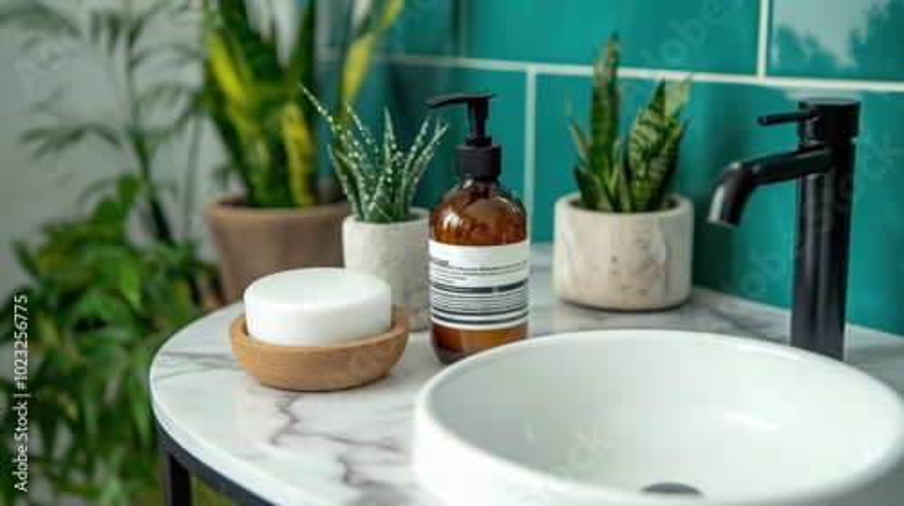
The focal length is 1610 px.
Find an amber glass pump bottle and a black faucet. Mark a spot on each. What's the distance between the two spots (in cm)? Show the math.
Amber glass pump bottle: at (480, 248), depth ≈ 133.1 cm
Black faucet: at (812, 212), depth ≈ 134.0 cm
Difference in the image plane ≈ 27.9 cm
Depth difference = 134.0 - 133.1 = 0.9 cm
Total distance = sqrt(difference in the image plane^2 + depth difference^2) = sqrt(27.9^2 + 0.9^2) = 27.9 cm
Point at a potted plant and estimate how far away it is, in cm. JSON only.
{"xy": [626, 205], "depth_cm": 150.9}
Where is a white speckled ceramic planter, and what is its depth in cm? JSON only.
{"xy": [622, 255], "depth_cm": 148.1}
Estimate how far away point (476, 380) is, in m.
1.27
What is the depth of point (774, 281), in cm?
153.4
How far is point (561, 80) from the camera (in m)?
1.72
